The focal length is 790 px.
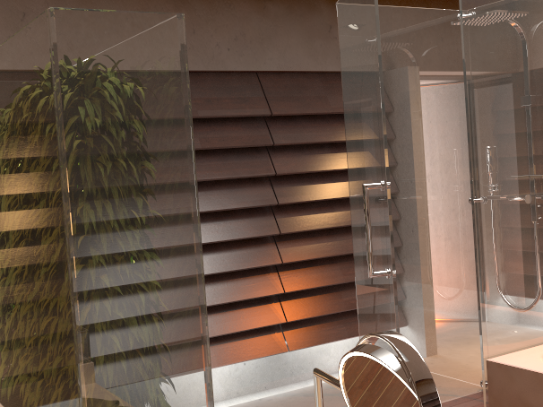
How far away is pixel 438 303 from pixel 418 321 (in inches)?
6.8

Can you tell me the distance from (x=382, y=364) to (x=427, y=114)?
12.0ft

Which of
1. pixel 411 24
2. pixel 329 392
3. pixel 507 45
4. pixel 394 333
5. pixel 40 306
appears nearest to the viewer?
pixel 394 333

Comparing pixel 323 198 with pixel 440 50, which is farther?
pixel 323 198

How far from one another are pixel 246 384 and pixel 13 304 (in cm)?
280

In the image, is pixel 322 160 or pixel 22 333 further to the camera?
pixel 322 160

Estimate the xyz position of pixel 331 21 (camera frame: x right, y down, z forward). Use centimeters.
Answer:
(40, -123, 534)

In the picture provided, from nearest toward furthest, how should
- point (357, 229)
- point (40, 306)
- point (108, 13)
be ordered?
point (108, 13)
point (40, 306)
point (357, 229)

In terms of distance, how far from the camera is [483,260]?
11.1 feet

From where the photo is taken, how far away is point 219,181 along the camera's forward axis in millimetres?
4957

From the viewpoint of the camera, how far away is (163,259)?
2091 millimetres

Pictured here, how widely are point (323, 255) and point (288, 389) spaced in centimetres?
90

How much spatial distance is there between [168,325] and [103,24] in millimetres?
787

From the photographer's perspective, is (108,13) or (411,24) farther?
(411,24)

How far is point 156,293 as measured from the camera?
2.08 meters

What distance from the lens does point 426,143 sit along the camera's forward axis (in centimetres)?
436

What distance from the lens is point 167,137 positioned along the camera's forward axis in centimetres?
209

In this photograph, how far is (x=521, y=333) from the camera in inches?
137

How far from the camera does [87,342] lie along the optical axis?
1.99 metres

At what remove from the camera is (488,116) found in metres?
3.38

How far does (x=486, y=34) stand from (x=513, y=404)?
5.14 ft

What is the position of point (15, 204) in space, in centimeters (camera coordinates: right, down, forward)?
(-76, 0, 243)

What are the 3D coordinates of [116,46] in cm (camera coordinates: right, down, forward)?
(-39, -40, 203)
